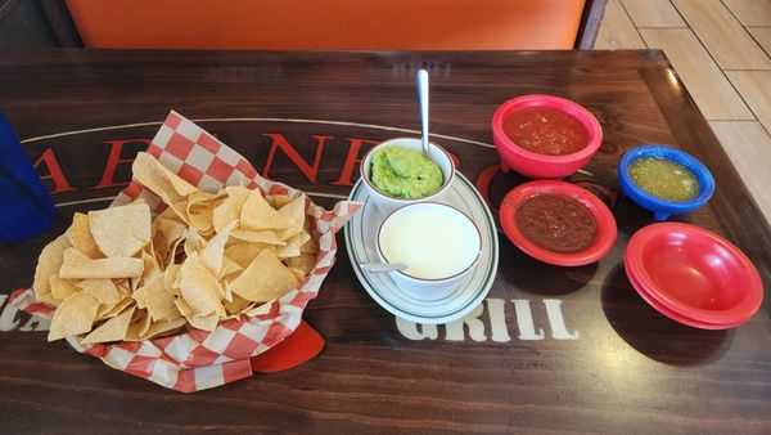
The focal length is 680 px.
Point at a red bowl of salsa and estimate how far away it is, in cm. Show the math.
Position in the image: (558, 223)
Opposite edges: (501, 206), (614, 240)
Size in pixels = √((614 − 501)² + (240 − 206)²) = 118 px
Physical size ≈ 12.5 cm
Depth = focal length × physical size ÷ size in pixels = 680 × 12.5 ÷ 118 = 72.0 cm
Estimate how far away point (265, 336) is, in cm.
61.5
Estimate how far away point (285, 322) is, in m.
0.620
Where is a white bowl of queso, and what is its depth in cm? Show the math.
Position in the image: (429, 249)
Opposite edges: (378, 233), (477, 261)
Size in pixels = √((477 − 378)² + (261 − 233)²) = 103 px
Physical size ≈ 10.3 cm
Depth = focal length × physical size ÷ size in pixels = 680 × 10.3 ÷ 103 = 68.0 cm
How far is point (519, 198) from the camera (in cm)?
73.2
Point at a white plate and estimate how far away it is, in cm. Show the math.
Position in the image: (388, 287)
Opposite edges: (348, 251), (496, 265)
Size in pixels = √((496 − 348)² + (265 − 251)²) = 149 px
Physical size ≈ 15.2 cm
Depth = focal length × physical size ÷ size in pixels = 680 × 15.2 ÷ 149 = 69.4 cm
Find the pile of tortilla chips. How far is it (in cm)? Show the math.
Position in the image: (172, 261)
Opposite edges: (36, 290), (309, 231)
Size in pixels = √((309 − 36)² + (290 − 231)²) = 279 px
Physical size ≈ 26.1 cm
Depth = focal length × physical size ÷ size in pixels = 680 × 26.1 ÷ 279 = 63.6 cm
